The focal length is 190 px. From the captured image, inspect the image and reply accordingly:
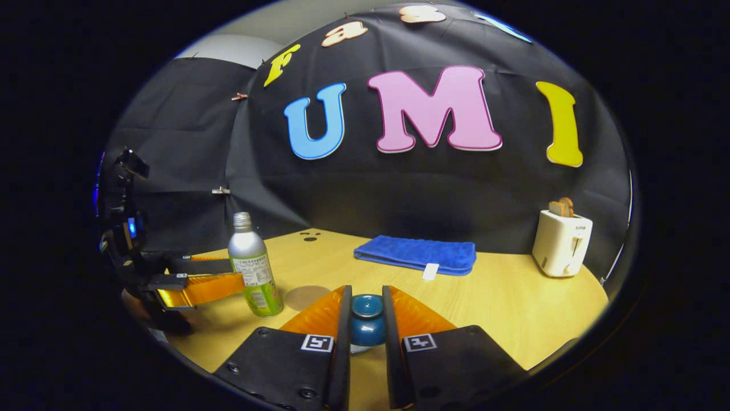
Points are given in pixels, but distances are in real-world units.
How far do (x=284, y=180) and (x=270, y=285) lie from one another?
730mm

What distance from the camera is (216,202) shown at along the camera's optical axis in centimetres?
89.5

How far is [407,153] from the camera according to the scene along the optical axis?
20.62 inches

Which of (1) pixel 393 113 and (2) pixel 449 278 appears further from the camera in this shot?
(1) pixel 393 113

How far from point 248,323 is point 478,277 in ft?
1.657

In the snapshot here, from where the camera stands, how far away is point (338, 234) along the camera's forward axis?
77.3cm

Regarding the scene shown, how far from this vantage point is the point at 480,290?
0.300 m

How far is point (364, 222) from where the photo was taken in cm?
69.8

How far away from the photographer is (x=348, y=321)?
0.088 metres

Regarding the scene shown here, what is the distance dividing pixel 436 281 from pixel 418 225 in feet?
0.817

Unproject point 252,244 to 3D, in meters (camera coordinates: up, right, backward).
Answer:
(-0.056, -0.166, -0.222)

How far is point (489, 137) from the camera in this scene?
37.7 cm

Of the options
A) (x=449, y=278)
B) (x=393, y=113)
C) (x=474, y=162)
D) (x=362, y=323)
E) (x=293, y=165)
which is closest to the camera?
(x=362, y=323)

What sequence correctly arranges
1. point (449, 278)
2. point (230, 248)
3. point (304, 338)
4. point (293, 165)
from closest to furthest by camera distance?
point (304, 338)
point (230, 248)
point (449, 278)
point (293, 165)

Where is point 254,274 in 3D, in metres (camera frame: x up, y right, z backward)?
(-0.109, -0.168, -0.220)

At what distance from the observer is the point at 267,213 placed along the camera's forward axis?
916 millimetres

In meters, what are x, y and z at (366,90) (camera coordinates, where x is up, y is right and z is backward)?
(0.479, -0.001, -0.515)

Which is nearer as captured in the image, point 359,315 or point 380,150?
point 359,315

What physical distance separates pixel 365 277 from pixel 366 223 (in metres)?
0.301

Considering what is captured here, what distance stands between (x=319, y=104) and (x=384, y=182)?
18.72 inches

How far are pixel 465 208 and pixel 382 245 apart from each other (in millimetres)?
294

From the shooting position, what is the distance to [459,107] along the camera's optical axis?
390 mm

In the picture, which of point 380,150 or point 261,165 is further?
point 261,165
